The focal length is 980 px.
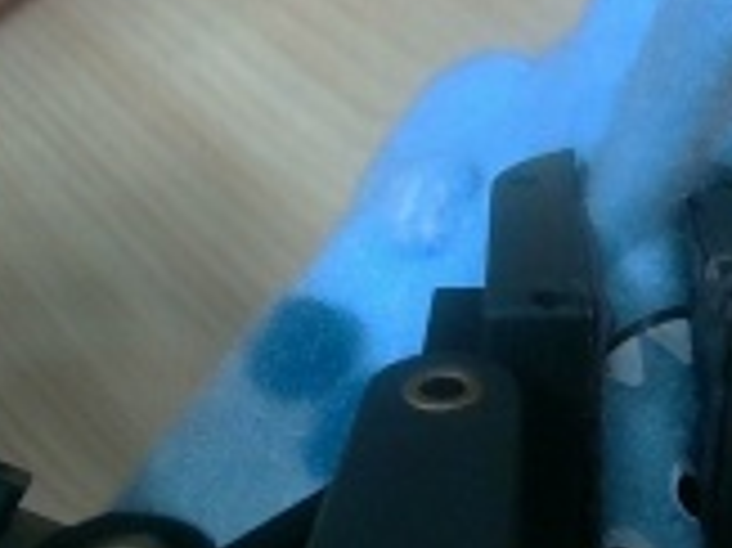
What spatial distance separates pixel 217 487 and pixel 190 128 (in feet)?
0.521

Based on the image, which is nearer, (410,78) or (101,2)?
(410,78)

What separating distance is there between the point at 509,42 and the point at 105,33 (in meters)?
0.116

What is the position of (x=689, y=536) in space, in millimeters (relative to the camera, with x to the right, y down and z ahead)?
(26, 21, 77)

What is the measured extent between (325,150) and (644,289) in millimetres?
146

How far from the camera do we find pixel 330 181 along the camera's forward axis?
0.219m

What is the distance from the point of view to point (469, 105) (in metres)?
0.120

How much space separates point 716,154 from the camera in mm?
94

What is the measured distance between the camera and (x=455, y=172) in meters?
0.103

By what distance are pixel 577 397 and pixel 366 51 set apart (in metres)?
0.174

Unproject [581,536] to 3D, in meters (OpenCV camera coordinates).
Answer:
(0.017, 0.021, 0.078)

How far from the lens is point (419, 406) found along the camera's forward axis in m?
0.070

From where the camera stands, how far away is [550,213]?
89 millimetres

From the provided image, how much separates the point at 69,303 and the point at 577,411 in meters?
0.172

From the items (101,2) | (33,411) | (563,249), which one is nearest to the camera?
(563,249)

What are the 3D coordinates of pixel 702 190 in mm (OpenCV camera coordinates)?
(33, -8, 90)

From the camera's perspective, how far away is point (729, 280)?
0.076 meters

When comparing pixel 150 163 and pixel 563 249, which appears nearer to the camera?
pixel 563 249

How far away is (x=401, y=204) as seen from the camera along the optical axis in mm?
101

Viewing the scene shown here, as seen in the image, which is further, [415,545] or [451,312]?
[451,312]

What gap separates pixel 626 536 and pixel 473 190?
1.59 inches

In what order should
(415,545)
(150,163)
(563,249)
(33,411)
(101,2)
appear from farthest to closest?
(101,2) → (150,163) → (33,411) → (563,249) → (415,545)

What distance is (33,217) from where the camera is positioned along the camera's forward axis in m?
0.246
